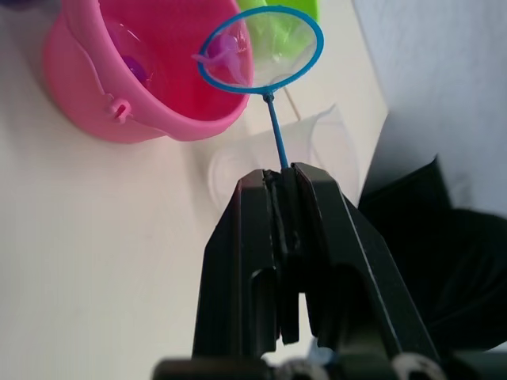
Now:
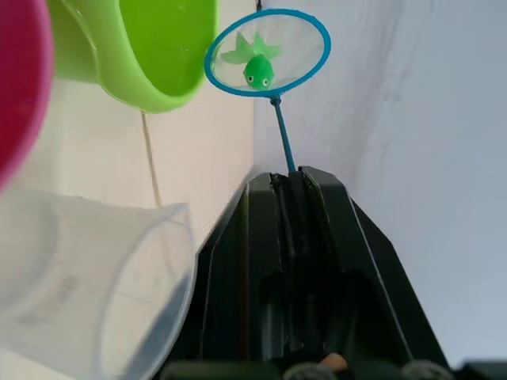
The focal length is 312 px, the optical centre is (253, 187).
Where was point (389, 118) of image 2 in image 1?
[469, 39]
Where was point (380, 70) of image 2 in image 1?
out of view
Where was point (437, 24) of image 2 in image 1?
out of view
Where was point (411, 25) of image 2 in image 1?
out of view
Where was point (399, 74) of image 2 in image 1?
out of view
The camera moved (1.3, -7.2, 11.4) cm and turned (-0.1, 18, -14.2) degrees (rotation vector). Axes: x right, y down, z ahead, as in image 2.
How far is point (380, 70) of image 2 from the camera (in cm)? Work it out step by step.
In image 1: out of view, so can't triangulate
Estimated depth ≈ 57.9 cm
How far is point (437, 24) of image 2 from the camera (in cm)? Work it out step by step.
In image 1: out of view, so can't triangulate
Estimated depth ≈ 51.5 cm
